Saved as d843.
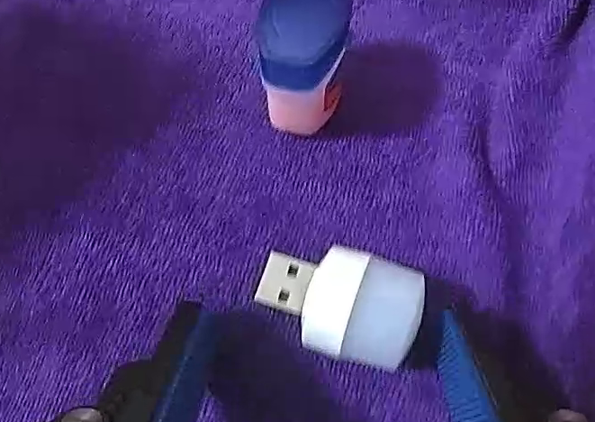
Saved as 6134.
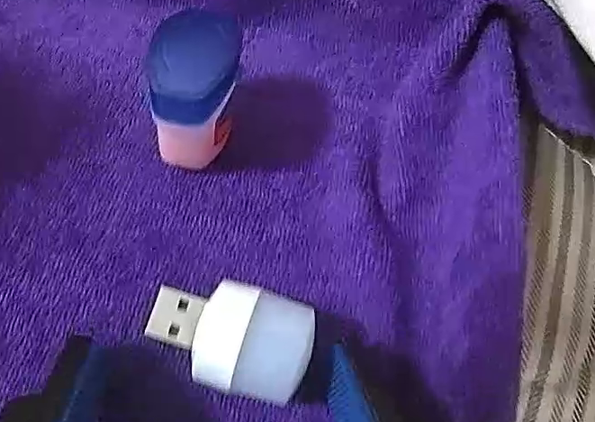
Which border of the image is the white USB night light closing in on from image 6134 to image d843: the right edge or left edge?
Right edge
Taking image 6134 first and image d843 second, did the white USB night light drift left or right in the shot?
Right
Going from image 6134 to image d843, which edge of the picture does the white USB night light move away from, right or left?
Left
